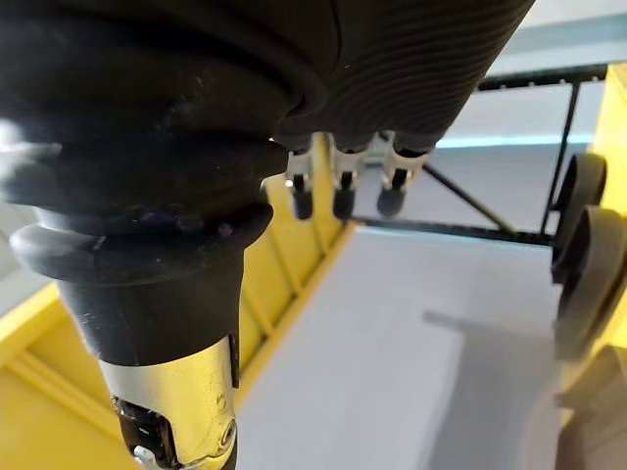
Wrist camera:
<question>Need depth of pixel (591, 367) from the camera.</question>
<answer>about 30.5 centimetres</answer>
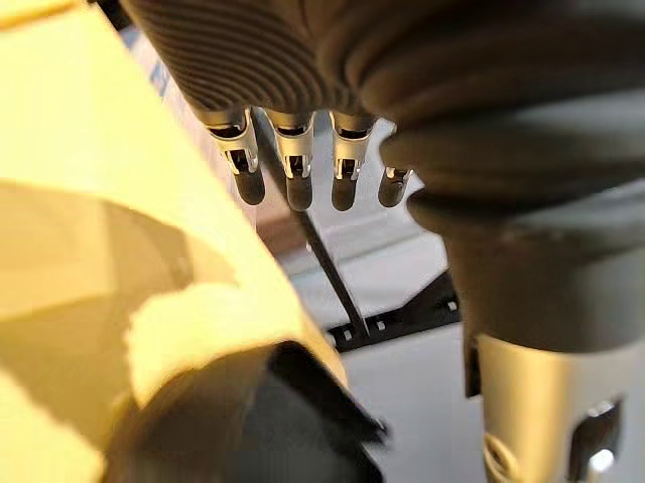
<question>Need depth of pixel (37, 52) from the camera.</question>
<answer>about 15.6 centimetres</answer>
